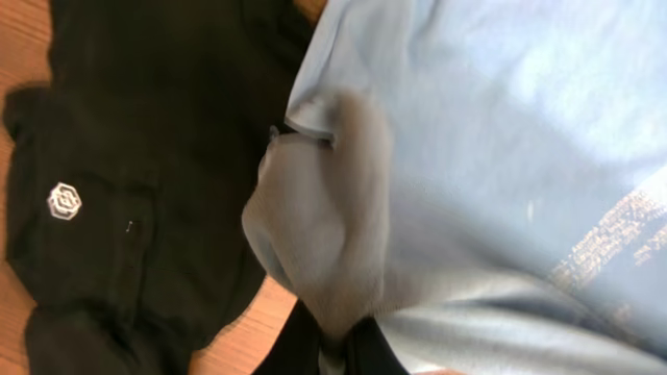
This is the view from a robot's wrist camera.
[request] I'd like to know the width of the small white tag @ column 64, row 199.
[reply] 2.4 centimeters
